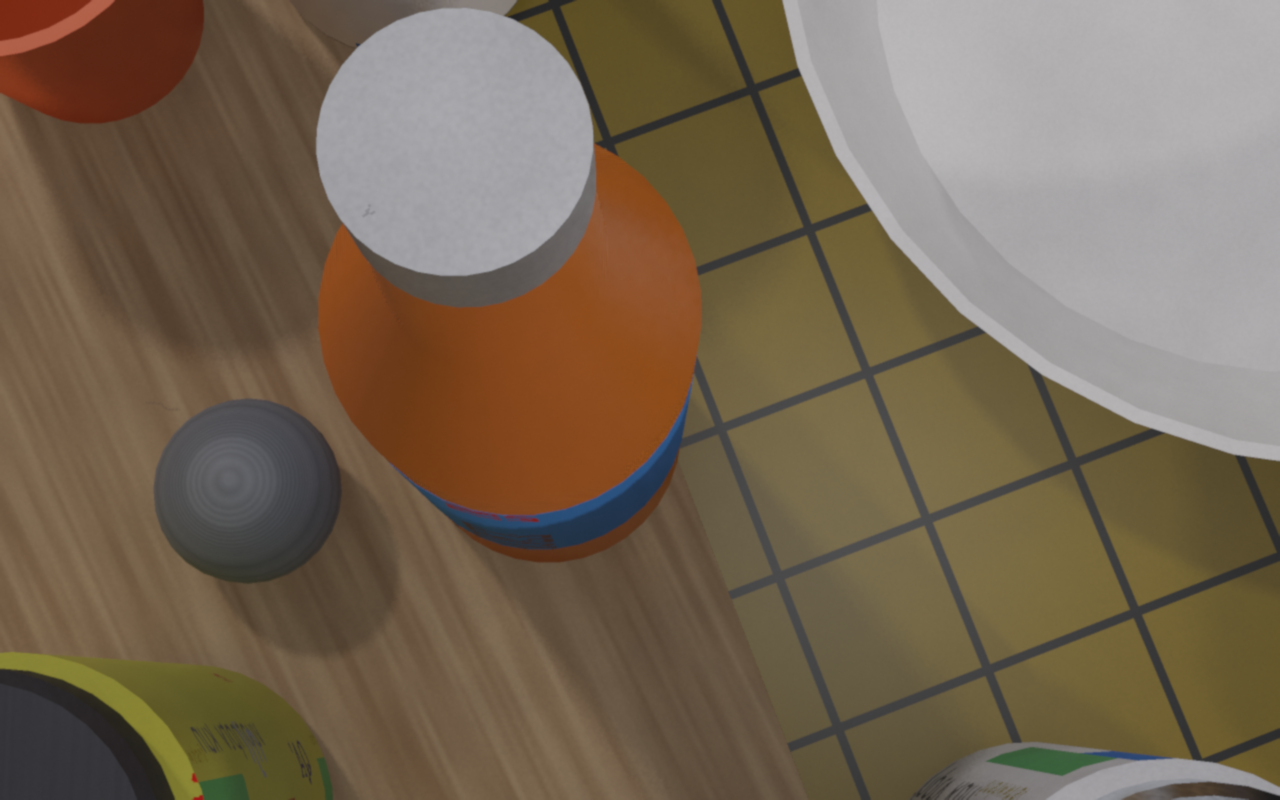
between the ball near (247,491) and the bottle near (501,288) which is further from camera
the ball
dist the bottle near (501,288) to the ball near (247,491)?
194 millimetres
If I'm looking through this camera, how far away is the spot at (573,522)?
344 millimetres
Could you estimate how far the spot at (671,12) is from the camera?
451 millimetres
If you measured straight from the spot at (892,45) to the spot at (313,250) with a ruler, what would you get?
142 millimetres
I want to know how far the spot at (573,522) is from the spot at (95,389).
149 millimetres
Where along the depth axis is the spot at (892,45), counting from the camera?
446 millimetres
